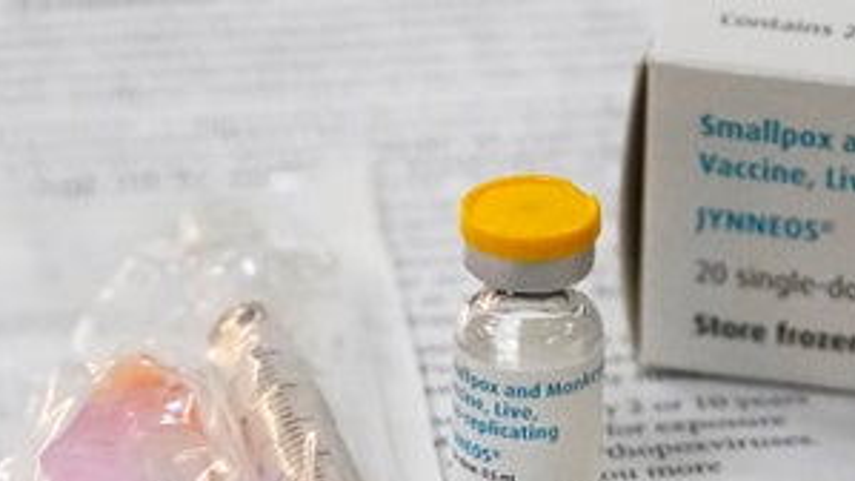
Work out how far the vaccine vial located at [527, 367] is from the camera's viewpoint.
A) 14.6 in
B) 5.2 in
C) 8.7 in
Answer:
A
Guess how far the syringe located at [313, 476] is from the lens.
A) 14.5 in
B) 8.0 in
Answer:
A
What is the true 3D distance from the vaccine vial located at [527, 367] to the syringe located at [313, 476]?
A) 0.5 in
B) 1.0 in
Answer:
B
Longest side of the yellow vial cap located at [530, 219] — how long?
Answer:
0.6 in.
